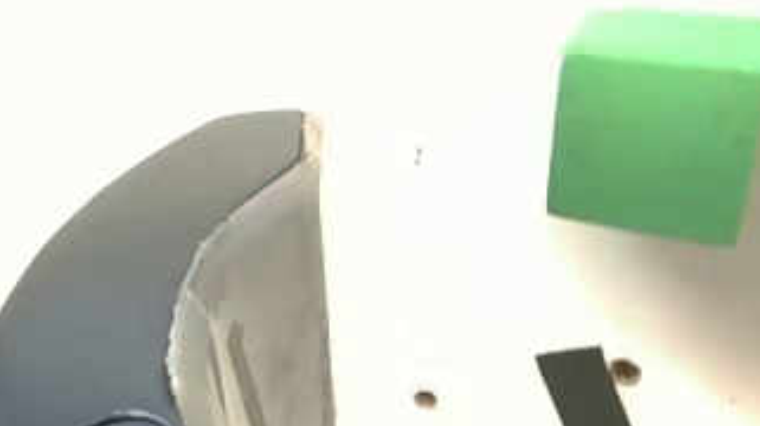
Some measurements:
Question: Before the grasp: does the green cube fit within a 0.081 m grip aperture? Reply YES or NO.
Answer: YES

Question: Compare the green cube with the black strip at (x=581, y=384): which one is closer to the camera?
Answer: the green cube

